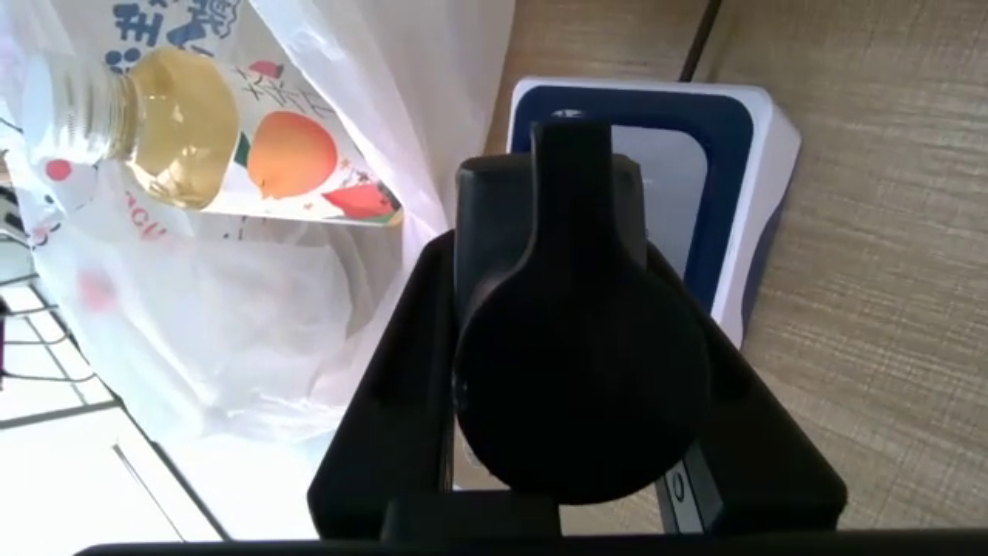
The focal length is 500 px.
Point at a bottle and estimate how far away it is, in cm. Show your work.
Location: (232, 144)
Endpoints: (192, 209), (235, 68)
Span in the image = sqrt((235 - 192)**2 + (209 - 68)**2) = 147 px
Physical span ~ 6.4 cm
Depth = focal length * physical span / span in the image = 500 * 6.4 / 147 = 21.8 cm
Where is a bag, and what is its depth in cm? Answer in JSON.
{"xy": [227, 308], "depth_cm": 32.5}
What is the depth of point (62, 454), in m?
2.210
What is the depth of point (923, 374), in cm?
16.8
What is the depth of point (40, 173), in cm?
24.8
